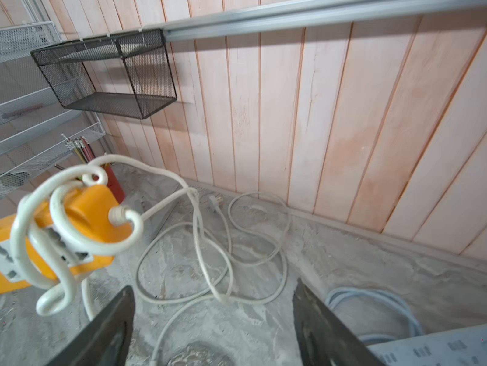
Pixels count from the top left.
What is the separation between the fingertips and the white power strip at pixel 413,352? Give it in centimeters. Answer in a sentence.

The distance from the fingertips to the white power strip at pixel 413,352 is 33.3 centimeters.

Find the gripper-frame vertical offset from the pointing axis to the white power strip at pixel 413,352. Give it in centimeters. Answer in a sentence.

The gripper's vertical error to the white power strip at pixel 413,352, expressed in its own frame, is 20.8 centimeters down.

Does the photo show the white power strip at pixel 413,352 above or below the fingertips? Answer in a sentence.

The white power strip at pixel 413,352 appears below the fingertips in the photo.

